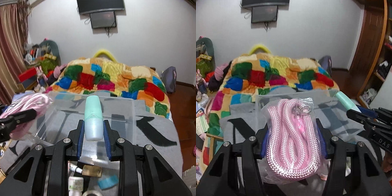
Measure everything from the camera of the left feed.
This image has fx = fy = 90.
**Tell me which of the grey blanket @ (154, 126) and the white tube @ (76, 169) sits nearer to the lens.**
the white tube

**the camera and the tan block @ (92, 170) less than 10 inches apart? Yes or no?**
yes

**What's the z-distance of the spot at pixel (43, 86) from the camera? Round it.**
40 inches

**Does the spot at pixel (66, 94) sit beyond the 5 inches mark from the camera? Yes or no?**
yes

